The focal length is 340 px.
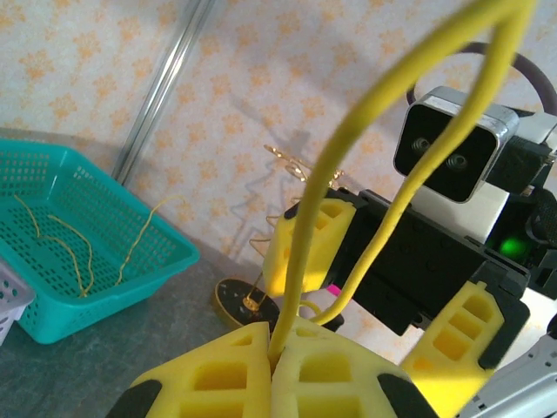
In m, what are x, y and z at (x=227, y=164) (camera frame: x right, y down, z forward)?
(-0.109, -0.107, 0.801)

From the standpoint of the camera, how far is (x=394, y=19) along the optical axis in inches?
25.86

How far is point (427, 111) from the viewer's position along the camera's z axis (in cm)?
15.2

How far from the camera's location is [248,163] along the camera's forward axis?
78.4 centimetres

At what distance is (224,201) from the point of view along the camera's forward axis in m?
0.815

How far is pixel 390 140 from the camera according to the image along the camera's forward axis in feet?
2.242

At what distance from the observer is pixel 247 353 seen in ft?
0.236

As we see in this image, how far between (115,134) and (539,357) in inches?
34.16

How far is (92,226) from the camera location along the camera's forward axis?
0.612 metres

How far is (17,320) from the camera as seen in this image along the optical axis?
1.296ft

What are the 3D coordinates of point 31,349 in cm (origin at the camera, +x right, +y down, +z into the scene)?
(-27.8, 16.0, 38.8)

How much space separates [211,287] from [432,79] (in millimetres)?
588

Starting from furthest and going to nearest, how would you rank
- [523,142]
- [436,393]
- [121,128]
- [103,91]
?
[121,128]
[103,91]
[523,142]
[436,393]

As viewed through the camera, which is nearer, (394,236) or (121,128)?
(394,236)

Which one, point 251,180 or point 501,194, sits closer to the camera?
point 501,194

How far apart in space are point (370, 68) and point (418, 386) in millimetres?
674

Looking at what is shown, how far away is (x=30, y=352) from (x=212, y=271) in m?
0.389
